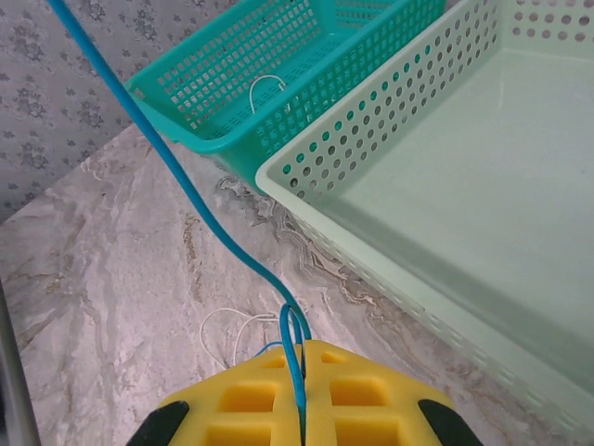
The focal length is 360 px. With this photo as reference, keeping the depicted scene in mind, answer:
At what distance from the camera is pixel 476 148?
32.5 cm

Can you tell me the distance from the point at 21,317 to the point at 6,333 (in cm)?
2.0

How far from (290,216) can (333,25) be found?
1.168ft

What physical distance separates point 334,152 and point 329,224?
11.1 centimetres

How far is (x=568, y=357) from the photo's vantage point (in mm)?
206

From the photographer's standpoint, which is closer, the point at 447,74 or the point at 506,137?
the point at 506,137

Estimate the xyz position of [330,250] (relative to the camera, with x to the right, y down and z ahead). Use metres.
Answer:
(0.026, 0.022, 0.292)

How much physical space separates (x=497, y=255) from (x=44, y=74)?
68.0 centimetres

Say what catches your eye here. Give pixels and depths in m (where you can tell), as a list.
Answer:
- whitish cable (267,77)
- teal basket (306,93): 0.303 m

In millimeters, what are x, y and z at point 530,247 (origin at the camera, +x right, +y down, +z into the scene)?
(164, 17, 253)

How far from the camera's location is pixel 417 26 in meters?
0.361

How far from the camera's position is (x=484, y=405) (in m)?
0.208

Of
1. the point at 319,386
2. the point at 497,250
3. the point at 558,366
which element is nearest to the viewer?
the point at 319,386

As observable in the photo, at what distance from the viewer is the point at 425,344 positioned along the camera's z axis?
0.789 ft

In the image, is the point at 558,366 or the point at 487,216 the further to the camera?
the point at 487,216

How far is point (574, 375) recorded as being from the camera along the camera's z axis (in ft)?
0.656

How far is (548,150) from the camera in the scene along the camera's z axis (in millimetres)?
297

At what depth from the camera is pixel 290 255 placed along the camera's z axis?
325mm
